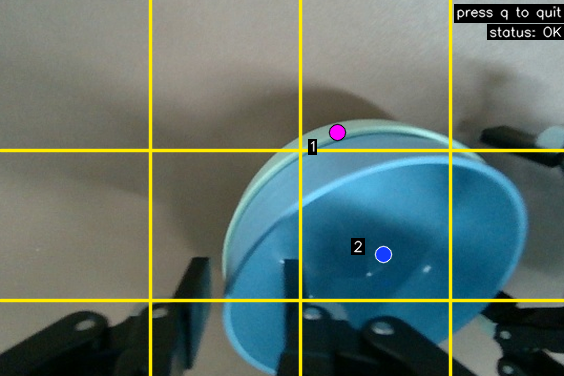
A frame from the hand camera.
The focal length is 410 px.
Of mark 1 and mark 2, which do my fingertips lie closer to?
closer: mark 1
